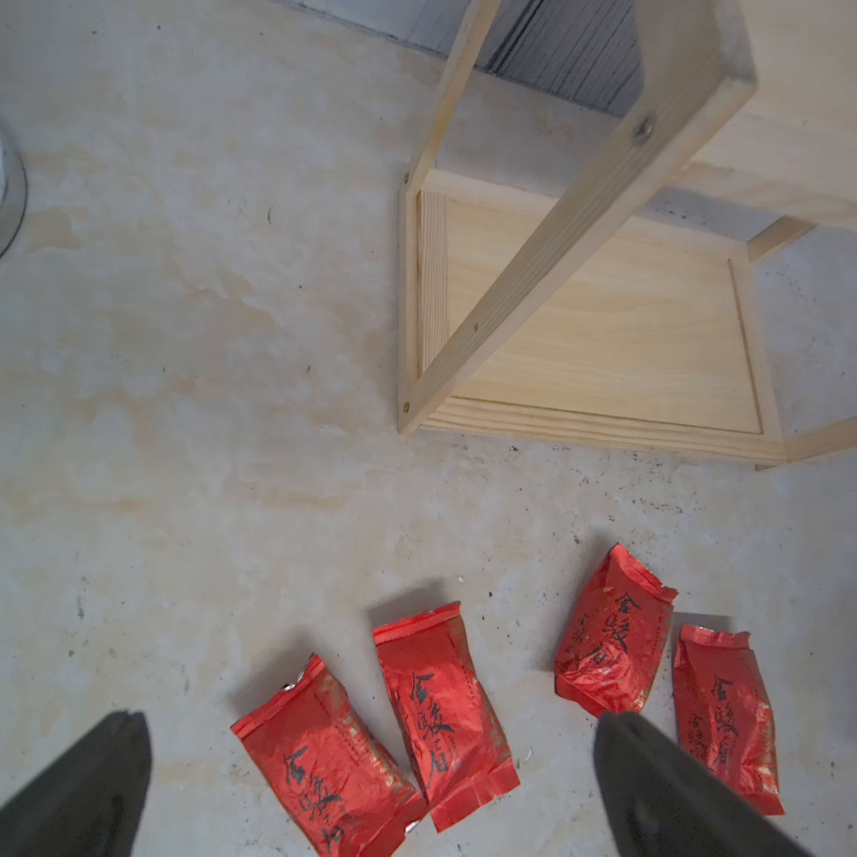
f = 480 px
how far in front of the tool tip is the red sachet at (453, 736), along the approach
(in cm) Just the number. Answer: 10.4
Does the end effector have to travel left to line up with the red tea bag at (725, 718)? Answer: No
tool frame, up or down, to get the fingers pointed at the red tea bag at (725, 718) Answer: down
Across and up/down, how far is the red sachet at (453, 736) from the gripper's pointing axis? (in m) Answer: right 0.051, then down 0.155
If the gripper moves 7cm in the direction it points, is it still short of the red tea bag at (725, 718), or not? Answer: Yes
